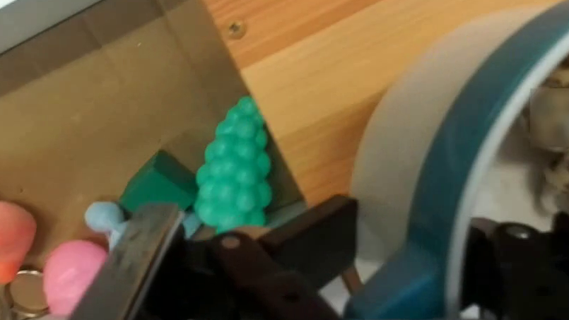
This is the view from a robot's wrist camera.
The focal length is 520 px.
Looking at this photo, what's the depth of the point at (73, 275)? Measure in cm. No need to be exact. Answer in a sentence.
Answer: Looking through the camera, the point at (73, 275) is about 29 cm away.
Checking: how far is the spot at (238, 2) from my camera right now? Measure in cm. No need to be exact. Answer in a sentence.
Answer: The camera depth at the spot at (238, 2) is 19 cm.
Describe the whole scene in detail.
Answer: A bin on the left holds several colourful items, including a bumpy green piece, a dark green block and rounded pink and orange objects. A wooden surface lies beside it, with a white and blue-green rounded container on the right. Dark gripper parts reach in from the bottom of the view.
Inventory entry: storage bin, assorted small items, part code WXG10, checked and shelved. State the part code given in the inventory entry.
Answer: The part code is WXG10.
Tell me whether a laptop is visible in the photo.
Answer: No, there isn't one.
Which is closer to where the photo was taken from, the spot at (497, 255) or the bumpy green toy at (235, 172)? Answer in a sentence.
Answer: In the depth comparison of the spot at (497, 255) and the bumpy green toy at (235, 172), the closer one is the spot at (497, 255).
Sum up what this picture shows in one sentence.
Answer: A close view from a gripper shows a bin of small colourful objects next to a wooden surface and a rounded white and teal container.
